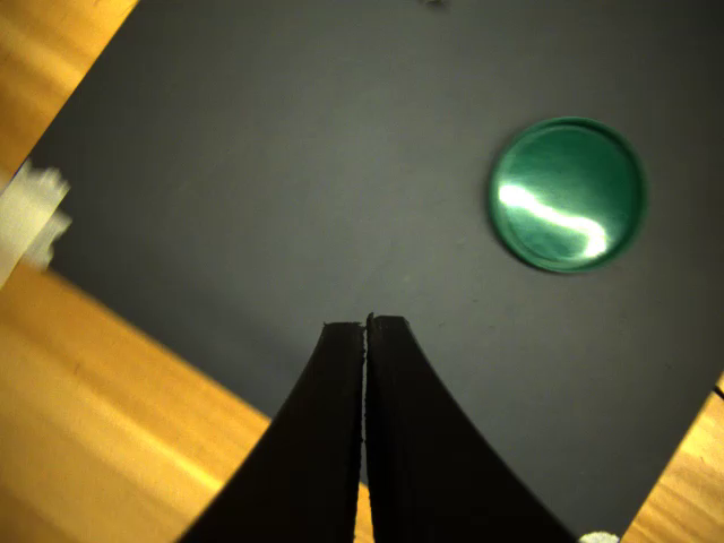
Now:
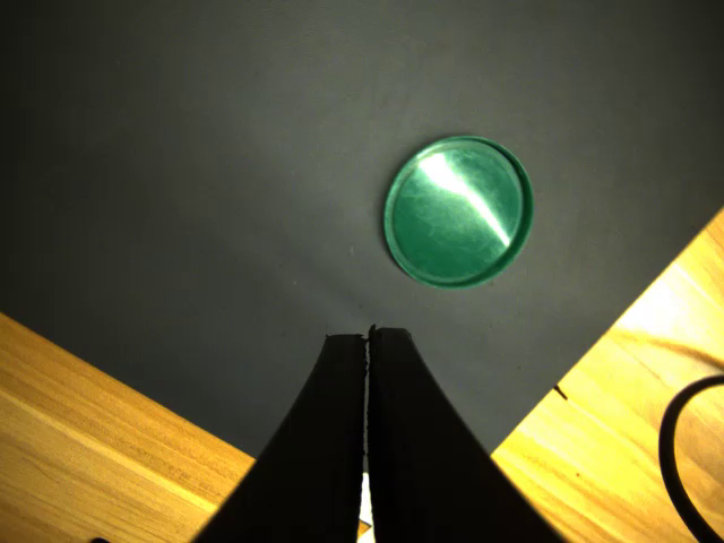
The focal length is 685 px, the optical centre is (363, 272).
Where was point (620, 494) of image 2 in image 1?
out of view
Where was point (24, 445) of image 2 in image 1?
[152, 528]
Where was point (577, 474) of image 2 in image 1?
out of view
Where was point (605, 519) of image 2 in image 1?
out of view
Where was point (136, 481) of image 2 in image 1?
out of view
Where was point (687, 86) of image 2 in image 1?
out of view
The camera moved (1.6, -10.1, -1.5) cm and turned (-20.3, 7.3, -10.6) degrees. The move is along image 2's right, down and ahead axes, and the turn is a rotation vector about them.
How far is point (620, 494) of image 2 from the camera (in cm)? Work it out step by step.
Match in image 1: out of view, so can't triangulate
Estimated depth ~ 39.0 cm
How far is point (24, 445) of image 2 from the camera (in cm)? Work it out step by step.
Match in image 1: (152, 528)
Lens distortion: small
Without the rotation = (152, 528) rotated by (20.3, -7.3, 10.6) degrees = (45, 231)
Disparity in y = 231 - 445 = -214 px
Pixels from centre = 231 - 272 = -41 px
Depth = (focal length * move down - pixels from centre * move ahead) / disparity = (685 * (-10.1) - (-41) * (-1.5)) / (-214) = (-6918.5 - 61.5) / (-214) = -6980 / (-214) = 32.6 cm
